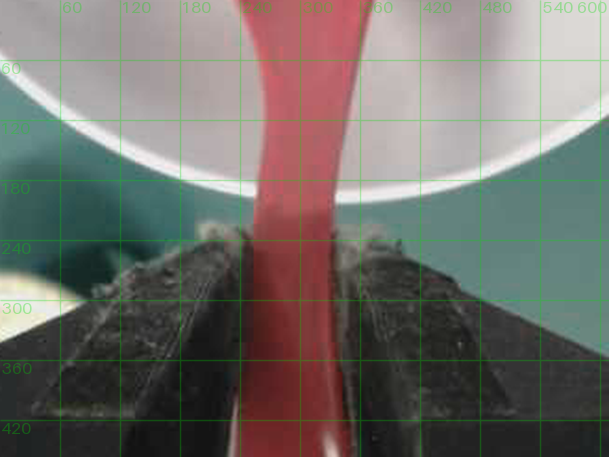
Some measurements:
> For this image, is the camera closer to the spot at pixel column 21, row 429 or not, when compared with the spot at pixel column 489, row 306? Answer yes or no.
yes
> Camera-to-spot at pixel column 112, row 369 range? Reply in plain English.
About 9.9 cm from the camera.
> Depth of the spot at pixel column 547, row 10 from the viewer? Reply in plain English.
It's 20.5 cm away.
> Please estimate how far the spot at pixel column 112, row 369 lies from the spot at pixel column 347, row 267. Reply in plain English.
I'd say 4.4 cm.
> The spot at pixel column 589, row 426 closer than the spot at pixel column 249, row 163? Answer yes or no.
yes
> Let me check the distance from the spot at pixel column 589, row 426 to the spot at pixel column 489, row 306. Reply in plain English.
Just about 3.6 cm.
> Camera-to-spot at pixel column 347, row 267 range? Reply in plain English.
Looks like 13.7 cm.
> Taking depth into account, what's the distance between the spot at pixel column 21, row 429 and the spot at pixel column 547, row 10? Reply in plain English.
Somewhere around 14.5 cm.
